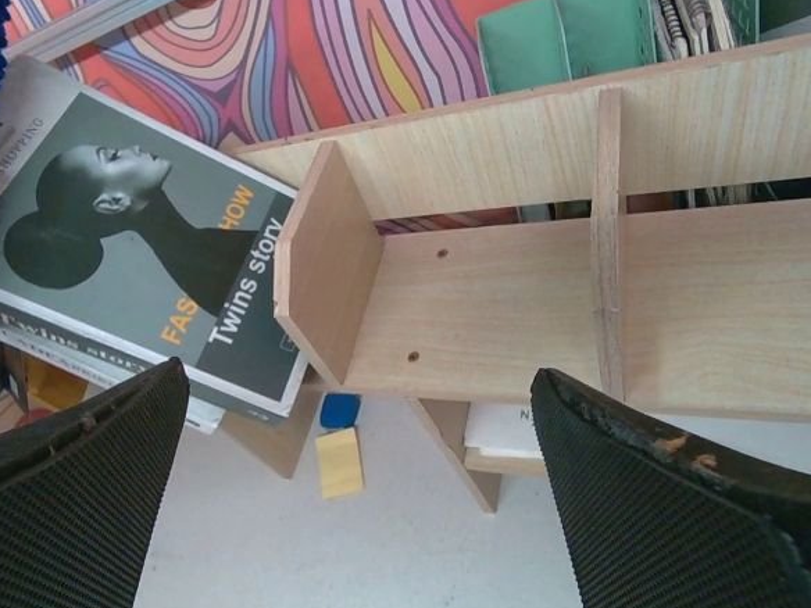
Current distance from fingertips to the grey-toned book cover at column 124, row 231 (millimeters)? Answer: around 280 millimeters
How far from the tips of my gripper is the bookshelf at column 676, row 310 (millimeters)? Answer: around 257 millimeters
